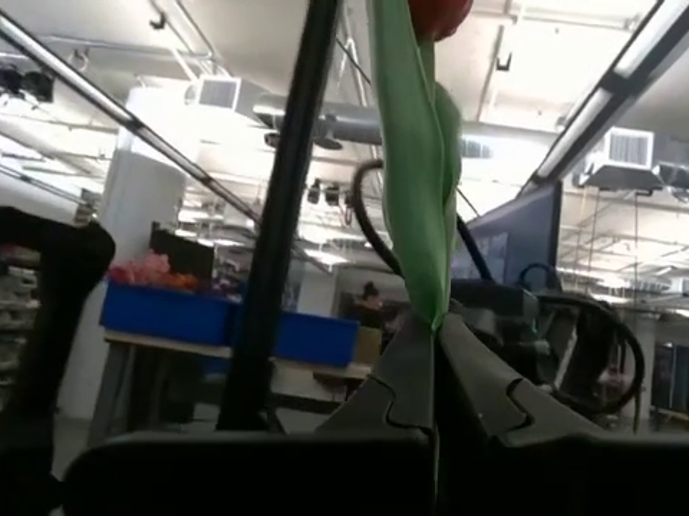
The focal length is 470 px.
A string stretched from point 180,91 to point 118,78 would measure 48.8 cm.
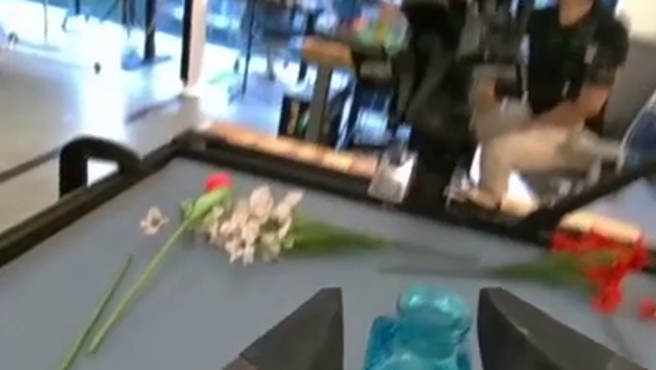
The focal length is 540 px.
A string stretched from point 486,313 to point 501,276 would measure 56.2 cm.
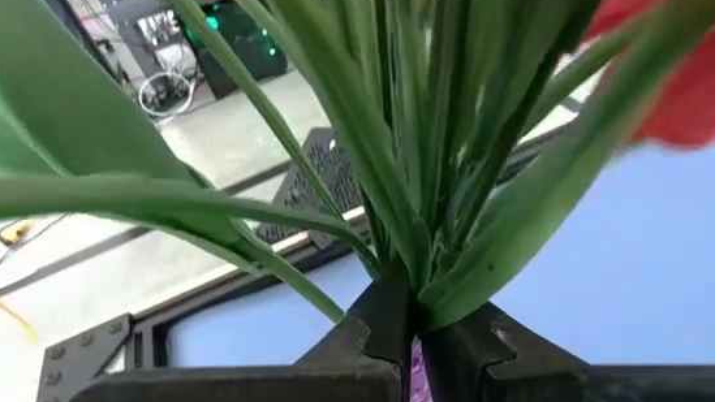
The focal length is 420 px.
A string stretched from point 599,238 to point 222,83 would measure 265.8 cm.
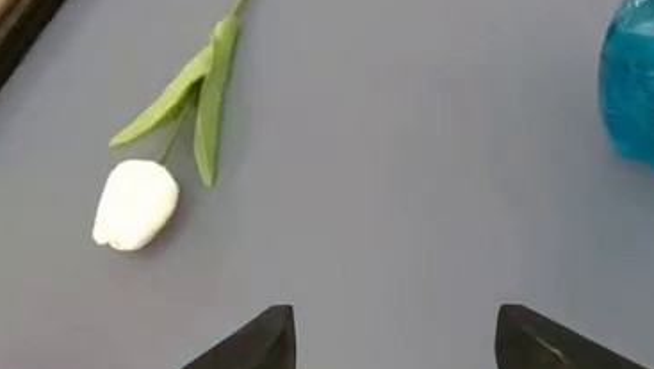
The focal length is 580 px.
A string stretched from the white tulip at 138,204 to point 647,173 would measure 23.6 cm.
